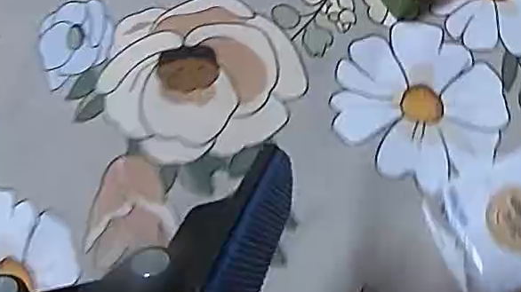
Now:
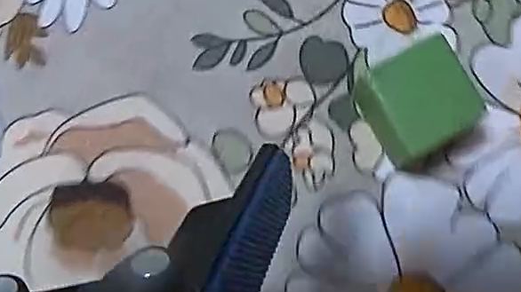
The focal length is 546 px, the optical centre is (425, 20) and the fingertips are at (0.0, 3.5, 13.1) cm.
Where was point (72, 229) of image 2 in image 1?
[175, 78]
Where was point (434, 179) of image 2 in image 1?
[424, 23]
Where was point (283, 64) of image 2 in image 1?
out of view
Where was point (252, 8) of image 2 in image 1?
out of view
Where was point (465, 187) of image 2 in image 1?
[445, 27]
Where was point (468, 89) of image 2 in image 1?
out of view
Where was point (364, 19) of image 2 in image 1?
out of view
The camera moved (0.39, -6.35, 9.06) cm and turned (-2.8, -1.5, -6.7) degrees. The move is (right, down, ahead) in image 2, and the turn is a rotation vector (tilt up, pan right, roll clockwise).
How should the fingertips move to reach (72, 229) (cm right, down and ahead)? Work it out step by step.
In image 1: (175, 78)
Lens distortion: too large to triangulate
Estimated depth ≈ 13.6 cm
Right of the camera ≈ -11.1 cm
Down from the camera ≈ 6.6 cm
Offset = (right, down, depth) - fingertips = (-11.1, 6.6, 13.6) - (0.0, 3.5, 13.1) = (-11.1, 3.1, 0.5) cm
If I closed now, would that point be between the fingertips? no
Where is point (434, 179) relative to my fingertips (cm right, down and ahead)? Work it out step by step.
In image 1: (424, 23)
Lens distortion: small
With the camera's turn undone = (424, 23) rotated by (2.8, 1.5, 6.7) degrees = (439, -3)
Shift in y = -3 - 179 = -182 px
Pixels from centre = -3 - 20 = -23 px
Depth = (focal length · move down - pixels from centre · move ahead) / shift = (546 · (-6.35) - (-23) · 9.06) / (-182) = (-3467.1 - (-208.38)) / (-182) = -3258.72 / (-182) = 17.9 cm
Right of the camera ≈ 0.3 cm
Down from the camera ≈ 5.4 cm
Offset = (right, down, depth) - fingertips = (0.3, 5.4, 17.9) - (0.0, 3.5, 13.1) = (0.3, 1.9, 4.8) cm
If I closed now, would that point be between the fingertips? no
